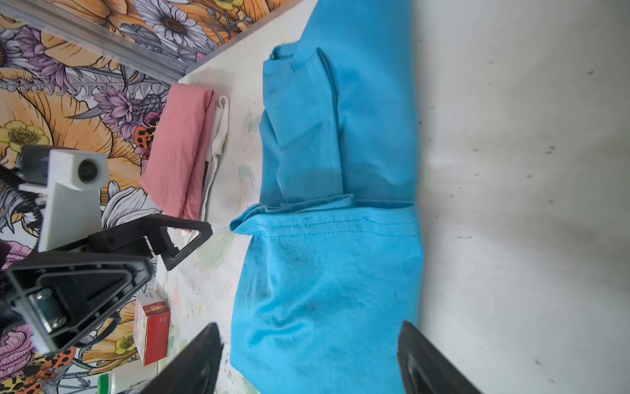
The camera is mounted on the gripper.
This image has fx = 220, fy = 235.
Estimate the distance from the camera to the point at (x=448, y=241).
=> Around 14.6 cm.
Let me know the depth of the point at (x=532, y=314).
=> Maybe 11.6 cm.
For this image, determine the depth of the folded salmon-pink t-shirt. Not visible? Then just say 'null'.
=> Somewhere near 38.6 cm.
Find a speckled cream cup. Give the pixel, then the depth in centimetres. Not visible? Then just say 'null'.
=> null
